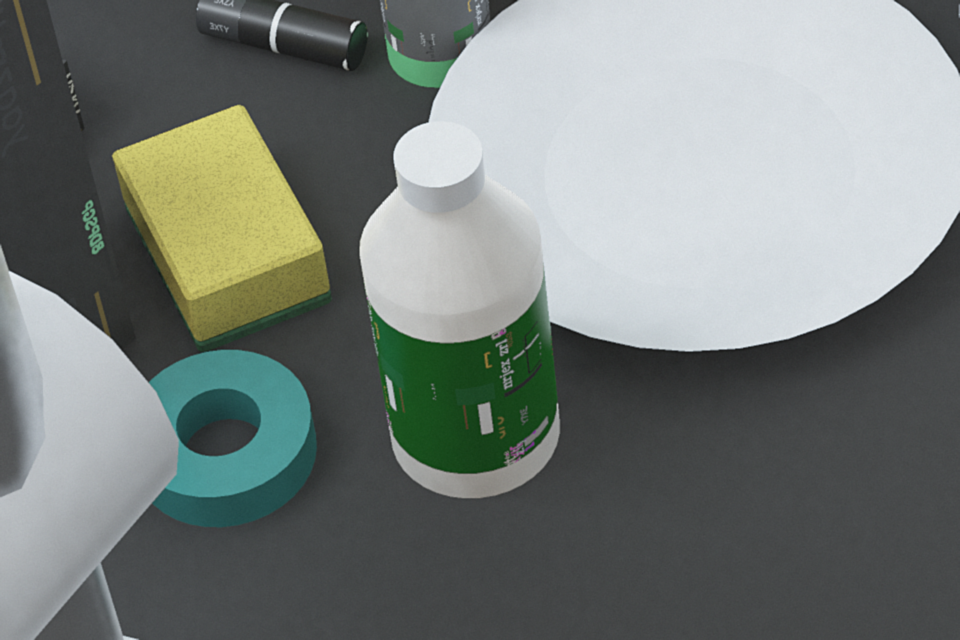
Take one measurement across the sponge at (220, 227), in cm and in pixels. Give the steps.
Actual span ≈ 6.2 cm
Endpoints: (153, 262), (291, 191)
Apparent span = √((291 - 153)² + (262 - 191)²) = 155 px
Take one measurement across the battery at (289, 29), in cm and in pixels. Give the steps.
Actual span ≈ 7.3 cm
Endpoints: (198, 6), (365, 48)
Apparent span = √((365 - 198)² + (48 - 6)²) = 172 px
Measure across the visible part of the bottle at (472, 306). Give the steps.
Actual span ≈ 6.3 cm
Endpoints: (371, 323), (546, 295)
Apparent span = √((546 - 371)² + (323 - 295)²) = 177 px
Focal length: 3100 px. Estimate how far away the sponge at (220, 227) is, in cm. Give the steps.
Depth = focal length · actual span / apparent span = 3100 · 6.2 / 155 = 124.0 cm
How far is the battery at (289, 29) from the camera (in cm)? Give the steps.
Depth = focal length · actual span / apparent span = 3100 · 7.3 / 172 = 131.6 cm
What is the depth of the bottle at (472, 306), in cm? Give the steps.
Depth = focal length · actual span / apparent span = 3100 · 6.3 / 177 = 110.3 cm
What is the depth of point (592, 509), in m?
1.137
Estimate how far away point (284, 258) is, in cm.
118.1
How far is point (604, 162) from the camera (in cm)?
124.0
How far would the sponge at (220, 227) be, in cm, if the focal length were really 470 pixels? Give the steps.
Depth = focal length · actual span / apparent span = 470 · 6.2 / 155 = 18.8 cm
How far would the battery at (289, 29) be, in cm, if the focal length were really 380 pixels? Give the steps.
Depth = focal length · actual span / apparent span = 380 · 7.3 / 172 = 16.1 cm
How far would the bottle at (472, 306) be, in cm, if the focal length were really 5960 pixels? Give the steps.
Depth = focal length · actual span / apparent span = 5960 · 6.3 / 177 = 212.1 cm
